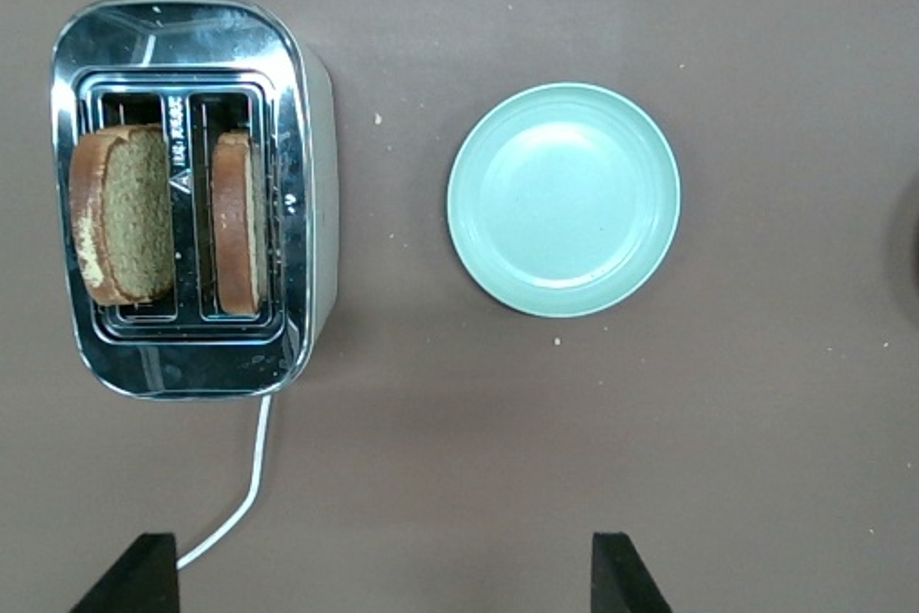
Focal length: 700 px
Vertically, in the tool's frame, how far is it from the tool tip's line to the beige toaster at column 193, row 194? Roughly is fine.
Target offset 4 inches up.
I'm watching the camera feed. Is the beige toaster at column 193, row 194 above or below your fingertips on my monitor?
The beige toaster at column 193, row 194 appears above the fingertips in the photo.
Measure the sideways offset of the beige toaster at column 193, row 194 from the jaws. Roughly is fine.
Looks like 5 inches left.
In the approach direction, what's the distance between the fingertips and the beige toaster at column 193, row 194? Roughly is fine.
About 11 inches, forward only.
